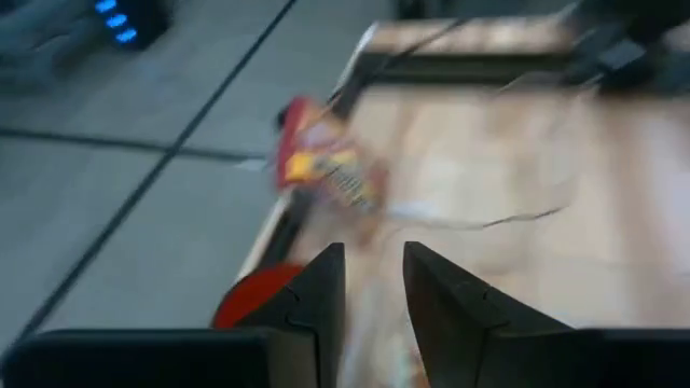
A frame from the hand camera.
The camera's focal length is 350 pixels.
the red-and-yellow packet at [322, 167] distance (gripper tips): 0.24 m
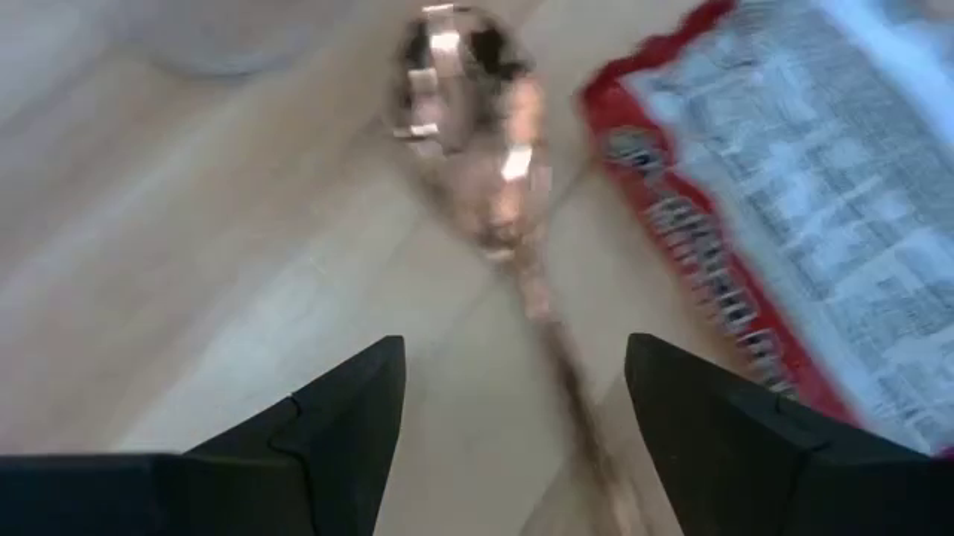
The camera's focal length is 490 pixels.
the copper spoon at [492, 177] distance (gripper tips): 0.05 m
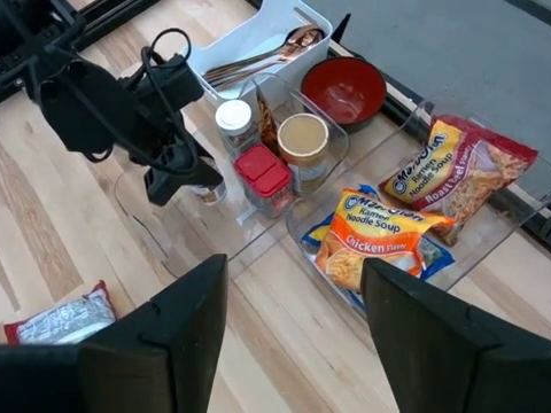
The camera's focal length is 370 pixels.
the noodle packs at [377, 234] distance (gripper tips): 0.30 m
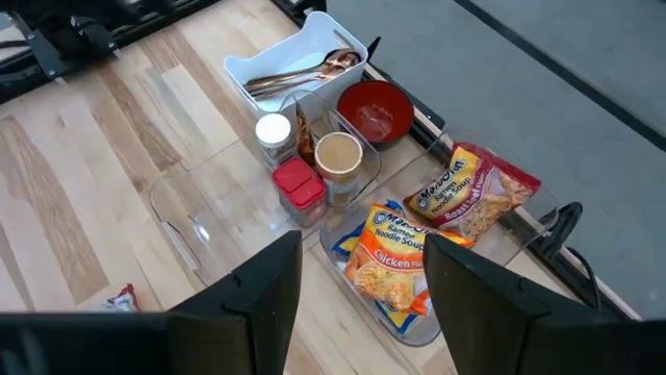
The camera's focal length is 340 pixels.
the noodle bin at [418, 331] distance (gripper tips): 0.38 m
